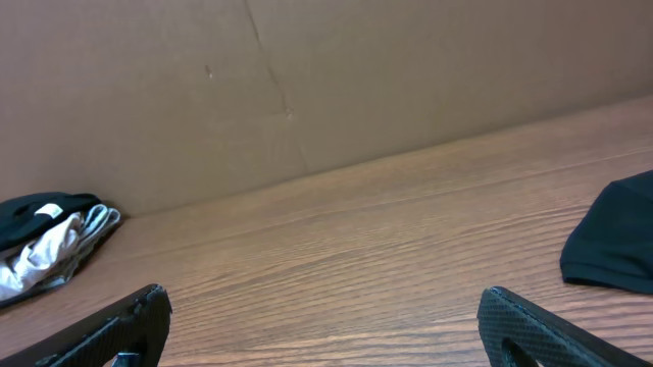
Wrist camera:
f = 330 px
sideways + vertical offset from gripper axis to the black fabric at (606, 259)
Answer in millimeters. 245 millimeters right, 108 millimeters down
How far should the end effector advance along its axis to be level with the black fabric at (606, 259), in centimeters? 16.1 centimeters
